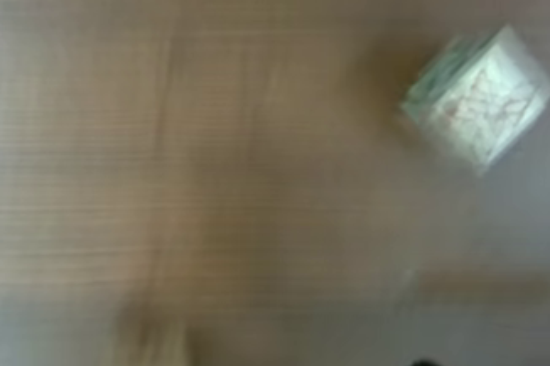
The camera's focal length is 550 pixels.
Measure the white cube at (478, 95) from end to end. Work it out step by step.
True size: about 4.9 cm
Endpoints: (433, 141), (525, 49)
Apparent size = sqrt((525 - 433)^2 + (141 - 49)^2) = 130 px
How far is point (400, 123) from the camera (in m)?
0.211
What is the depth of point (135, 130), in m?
0.204
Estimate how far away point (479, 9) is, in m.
0.204
